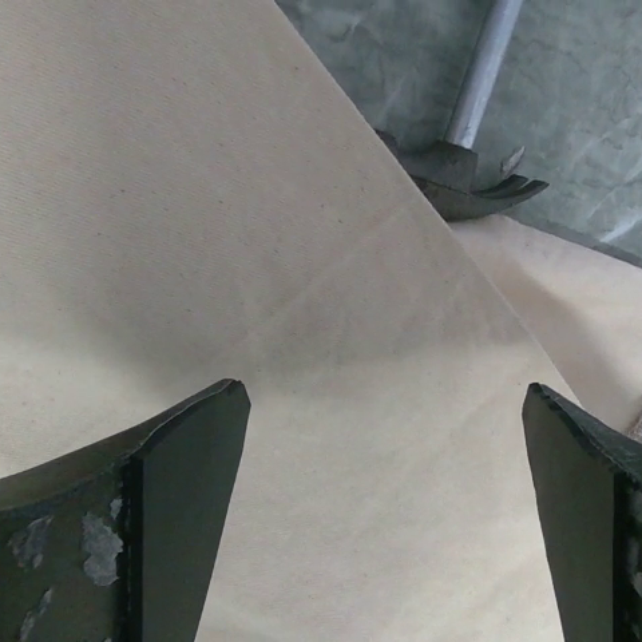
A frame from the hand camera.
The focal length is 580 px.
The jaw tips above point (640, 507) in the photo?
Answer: Yes.
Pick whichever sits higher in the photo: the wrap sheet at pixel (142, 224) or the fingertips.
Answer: In the photo, the wrap sheet at pixel (142, 224) appears higher than the fingertips.
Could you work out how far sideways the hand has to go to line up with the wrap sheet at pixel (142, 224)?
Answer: Probably 65 millimetres to the left.
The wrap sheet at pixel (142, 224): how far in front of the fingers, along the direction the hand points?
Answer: 37 millimetres more.
